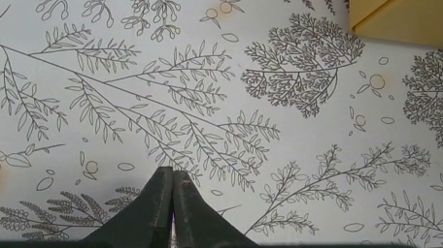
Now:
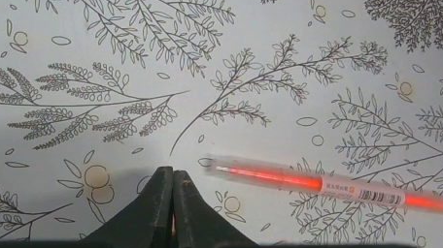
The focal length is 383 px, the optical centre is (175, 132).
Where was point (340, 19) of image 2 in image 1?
[380, 126]
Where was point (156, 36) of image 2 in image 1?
[209, 156]
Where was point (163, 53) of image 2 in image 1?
[216, 172]
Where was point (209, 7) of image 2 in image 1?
[255, 126]
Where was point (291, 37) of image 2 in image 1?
[334, 147]
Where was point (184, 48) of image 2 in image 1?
[234, 166]
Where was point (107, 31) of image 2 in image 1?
[165, 155]
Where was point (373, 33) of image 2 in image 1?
[414, 136]
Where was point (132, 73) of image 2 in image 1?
hidden
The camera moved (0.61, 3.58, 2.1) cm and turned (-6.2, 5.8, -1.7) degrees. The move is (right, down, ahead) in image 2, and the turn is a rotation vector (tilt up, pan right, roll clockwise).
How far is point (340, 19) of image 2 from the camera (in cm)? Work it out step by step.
In image 1: (380, 126)
Lens distortion: small
With the camera's turn undone = (380, 126) rotated by (6.2, -5.8, 1.7) degrees = (334, 91)
Shift in y = 91 − 19 = 72 px
Pixels from centre = 91 − 132 = -41 px
Depth = (focal length × move down − pixels from centre × move ahead) ÷ shift = (383 × 3.58 − (-41) × 2.1) ÷ 72 = (1371.14 − (-86.1)) ÷ 72 = 1457.24 ÷ 72 = 20.2 cm
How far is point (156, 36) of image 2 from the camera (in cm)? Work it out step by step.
In image 1: (209, 156)
Lens distortion: small
With the camera's turn undone = (209, 156) rotated by (6.2, -5.8, 1.7) degrees = (170, 115)
Shift in y = 115 − 36 = 79 px
Pixels from centre = 115 − 132 = -17 px
Depth = (focal length × move down − pixels from centre × move ahead) ÷ shift = (383 × 3.58 − (-17) × 2.1) ÷ 79 = (1371.14 − (-35.7)) ÷ 79 = 1406.84 ÷ 79 = 17.8 cm
